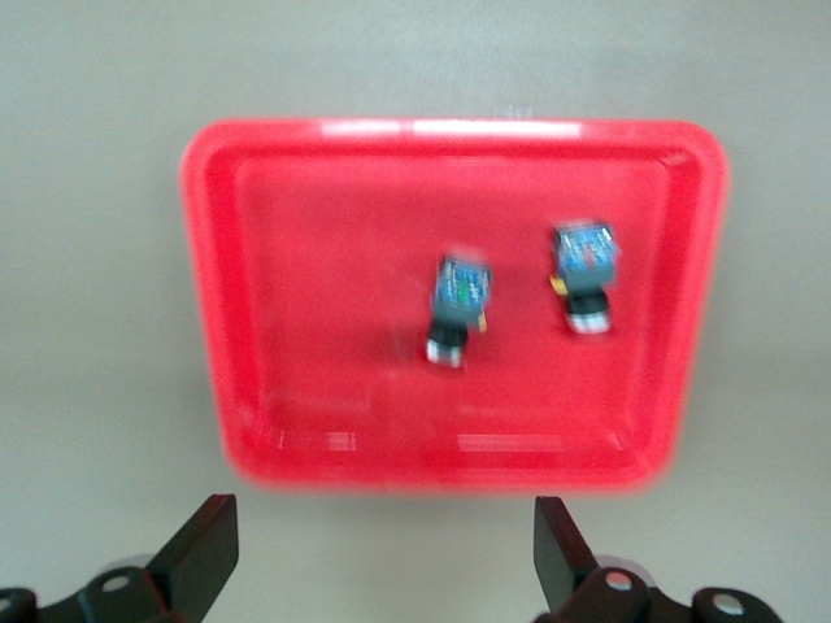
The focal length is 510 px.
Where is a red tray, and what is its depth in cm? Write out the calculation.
Location: (325, 221)
Endpoints: (200, 303), (703, 307)
Apparent size = sqrt((703 - 200)^2 + (307 - 303)^2) = 503 px
Physical size: about 33.6 cm
Distance = focal length * physical size / apparent size = 510 * 33.6 / 503 = 34.1 cm
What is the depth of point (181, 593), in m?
0.115
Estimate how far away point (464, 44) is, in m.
0.304
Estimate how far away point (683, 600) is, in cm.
45.4
